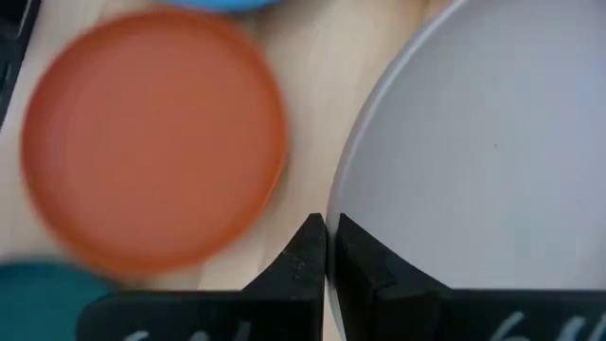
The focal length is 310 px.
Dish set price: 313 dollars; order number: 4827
How do the point at 210,29 and the grey plate at 474,162 compare, which is closer to the camera?
The grey plate at 474,162.
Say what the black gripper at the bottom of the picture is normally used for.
It is normally used for grasping and holding objects.
how far away is the point at 365,200 from the camera in this shot
About 11.2 cm.
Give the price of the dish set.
The dish set costs 313 dollars.
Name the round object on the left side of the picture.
An orange plate
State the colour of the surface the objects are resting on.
The surface is a light tan, wood-like colour.
depth from camera for the orange plate at 151,137
About 24.8 cm.
